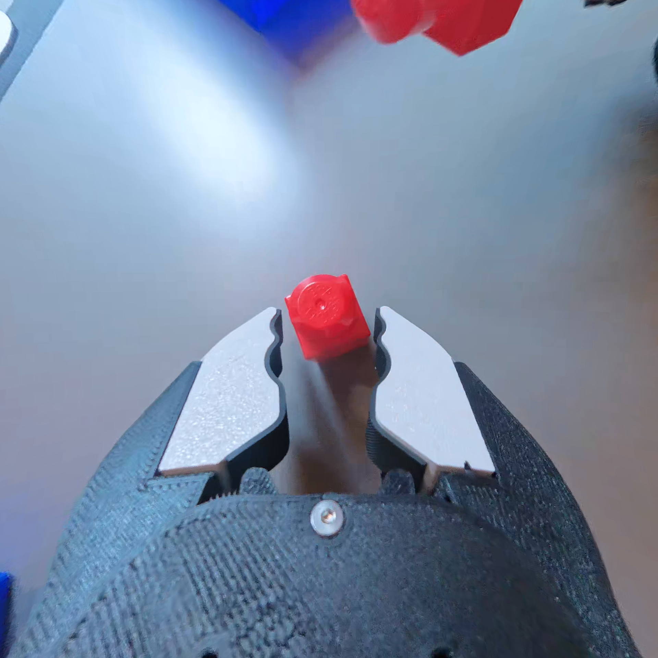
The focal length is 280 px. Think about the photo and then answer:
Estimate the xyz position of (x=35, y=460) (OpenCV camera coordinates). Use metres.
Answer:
(-0.178, 0.080, 0.167)

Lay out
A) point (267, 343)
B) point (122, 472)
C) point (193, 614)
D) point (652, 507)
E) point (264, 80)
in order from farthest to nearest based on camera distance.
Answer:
point (264, 80) > point (652, 507) > point (267, 343) > point (122, 472) > point (193, 614)

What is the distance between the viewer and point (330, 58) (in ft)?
0.64

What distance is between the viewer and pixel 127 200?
0.19m

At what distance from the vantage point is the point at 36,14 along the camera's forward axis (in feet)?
0.76

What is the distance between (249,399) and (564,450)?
0.523 feet

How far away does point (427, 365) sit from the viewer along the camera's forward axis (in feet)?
0.30

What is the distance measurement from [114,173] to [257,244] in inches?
4.81

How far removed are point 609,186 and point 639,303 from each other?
0.07m

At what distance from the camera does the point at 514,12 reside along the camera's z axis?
0.07 meters

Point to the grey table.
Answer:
(178,213)

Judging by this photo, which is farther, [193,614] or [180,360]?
[180,360]

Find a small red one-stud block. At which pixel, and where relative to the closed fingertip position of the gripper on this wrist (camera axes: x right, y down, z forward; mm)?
[326,315], offset (-1, 3, -31)

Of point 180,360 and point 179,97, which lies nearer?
point 180,360

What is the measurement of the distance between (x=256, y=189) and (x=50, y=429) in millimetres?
198

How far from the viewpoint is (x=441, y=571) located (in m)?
0.04

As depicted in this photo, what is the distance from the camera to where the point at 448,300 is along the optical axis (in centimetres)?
15.8

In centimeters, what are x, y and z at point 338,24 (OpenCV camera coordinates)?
(0.7, -22.0, 19.9)

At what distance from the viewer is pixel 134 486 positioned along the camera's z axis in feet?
0.19
